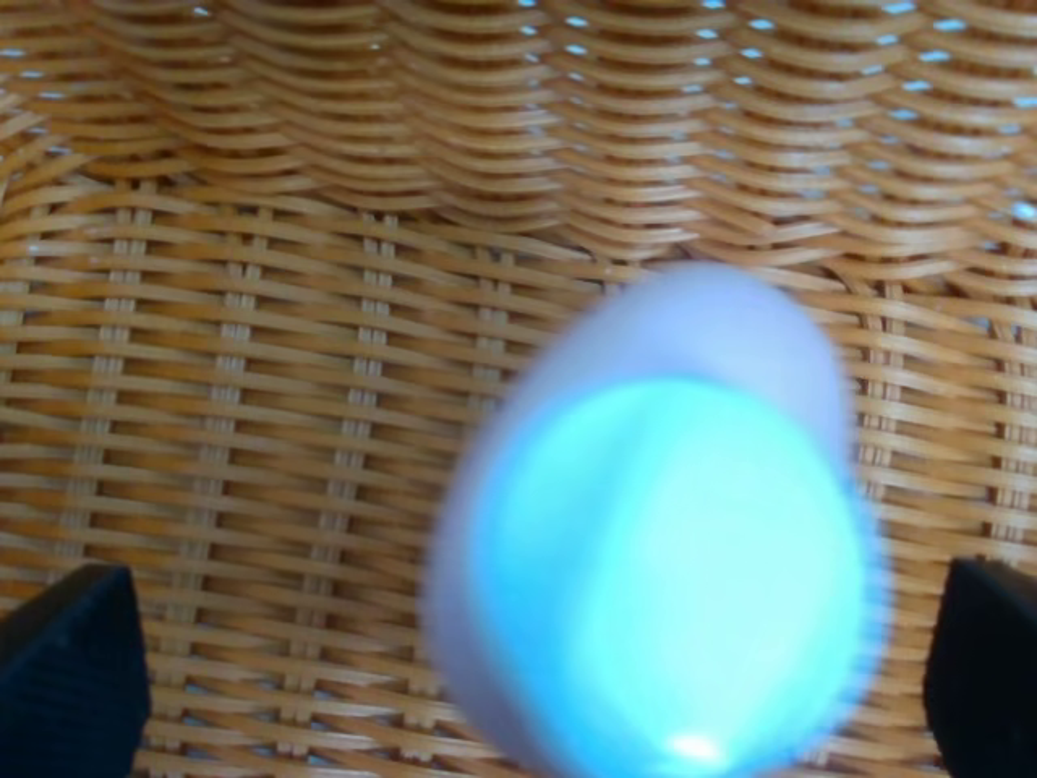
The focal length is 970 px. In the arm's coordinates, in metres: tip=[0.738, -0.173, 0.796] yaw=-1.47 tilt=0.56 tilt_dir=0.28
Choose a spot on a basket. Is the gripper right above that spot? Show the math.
Basket: pixel (300, 226)
Going straight down, the gripper lands at: (575, 614)
Gap right in the picture ≈ -0.052 m
Gap up in the picture ≈ 0.074 m
Picture right, in the arm's axes = (cos(yaw), sin(yaw)) = (cos(-1.47), sin(-1.47)) = (0.101, -0.995)
Picture up, in the arm's axes = (-sin(yaw), cos(yaw)) = (0.995, 0.101)
Move = gap right × picture right + gap up × picture up = -0.052 × (0.101, -0.995) + 0.074 × (0.995, 0.101) = (0.068, 0.059) m
Target = tip + move = (0.738, -0.173) + (0.068, 0.059) = (0.806, -0.114) m
Distance to move = √(0.068² + 0.059²) = 0.090 m
Lined up (within 0.02 m)? 0.090 ≥ 0.02, so no
